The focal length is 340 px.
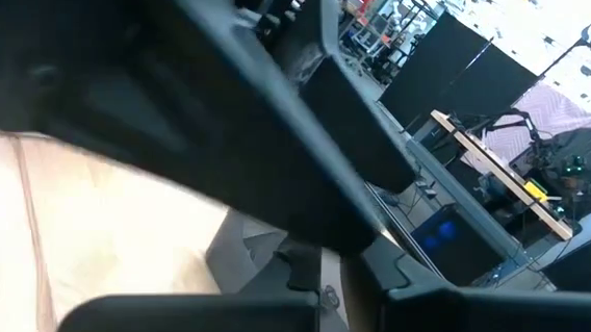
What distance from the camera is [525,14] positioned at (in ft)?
11.301

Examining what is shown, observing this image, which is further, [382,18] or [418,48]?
[382,18]

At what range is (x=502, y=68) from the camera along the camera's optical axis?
9.485 ft

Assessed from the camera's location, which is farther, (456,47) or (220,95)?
(456,47)

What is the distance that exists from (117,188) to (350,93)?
26.7 centimetres

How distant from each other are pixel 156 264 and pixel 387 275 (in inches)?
10.19

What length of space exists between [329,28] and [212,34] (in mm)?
76

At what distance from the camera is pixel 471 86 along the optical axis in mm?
3016

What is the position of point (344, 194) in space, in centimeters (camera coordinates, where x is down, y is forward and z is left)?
(0.6, 7.0, -1.0)

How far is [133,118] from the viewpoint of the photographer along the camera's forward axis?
0.235 ft

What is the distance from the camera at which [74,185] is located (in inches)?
11.21

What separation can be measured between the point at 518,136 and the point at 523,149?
11.4 cm

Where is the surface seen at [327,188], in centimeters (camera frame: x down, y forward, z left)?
(0.5, 7.0, -0.6)

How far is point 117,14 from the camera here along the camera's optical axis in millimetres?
62

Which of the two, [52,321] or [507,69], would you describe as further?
[507,69]

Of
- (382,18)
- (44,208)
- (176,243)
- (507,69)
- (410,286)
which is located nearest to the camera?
(410,286)

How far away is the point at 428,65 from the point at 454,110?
1.672 ft

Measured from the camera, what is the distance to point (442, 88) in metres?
3.144

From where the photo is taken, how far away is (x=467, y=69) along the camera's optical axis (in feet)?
9.957

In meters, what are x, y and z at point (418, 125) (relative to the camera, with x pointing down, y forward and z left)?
(-0.386, 3.242, -1.173)

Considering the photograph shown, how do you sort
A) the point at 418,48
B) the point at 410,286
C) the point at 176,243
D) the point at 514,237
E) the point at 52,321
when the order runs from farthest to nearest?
the point at 418,48 → the point at 514,237 → the point at 176,243 → the point at 52,321 → the point at 410,286

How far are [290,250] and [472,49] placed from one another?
3.511 meters

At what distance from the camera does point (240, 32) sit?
68 mm
